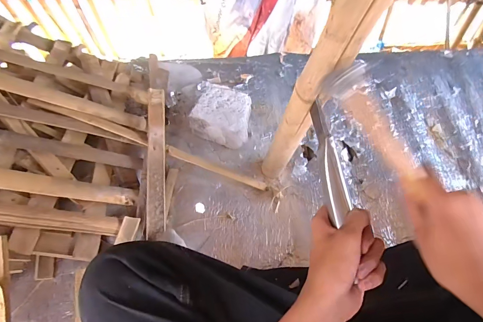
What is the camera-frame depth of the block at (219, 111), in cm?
72.4
